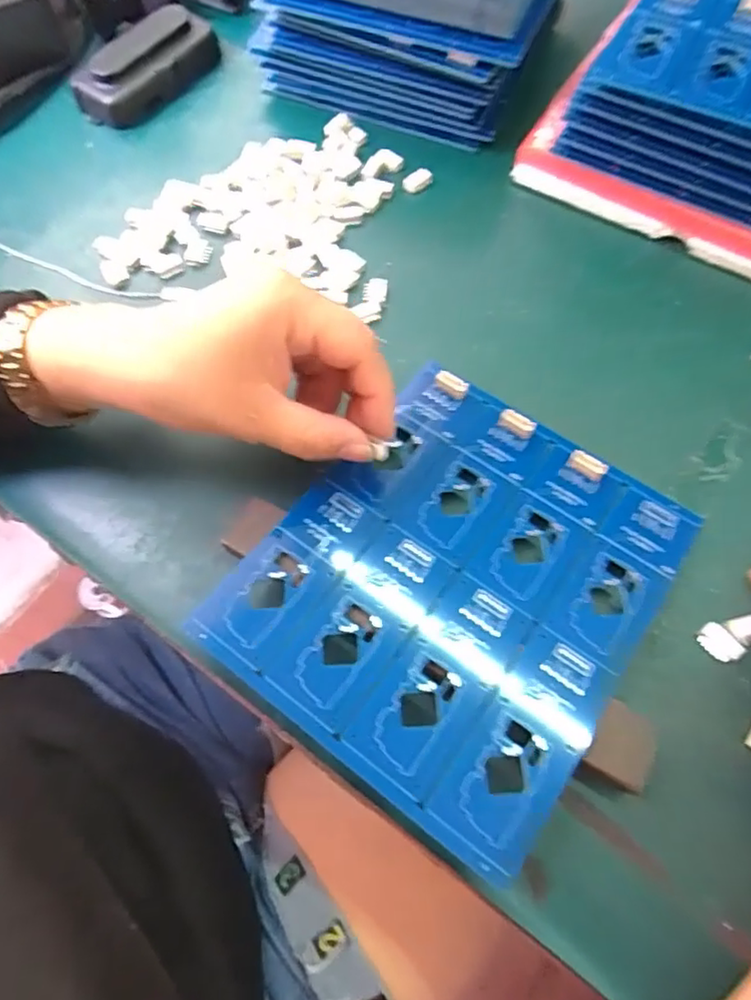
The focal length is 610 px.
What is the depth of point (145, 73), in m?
0.401
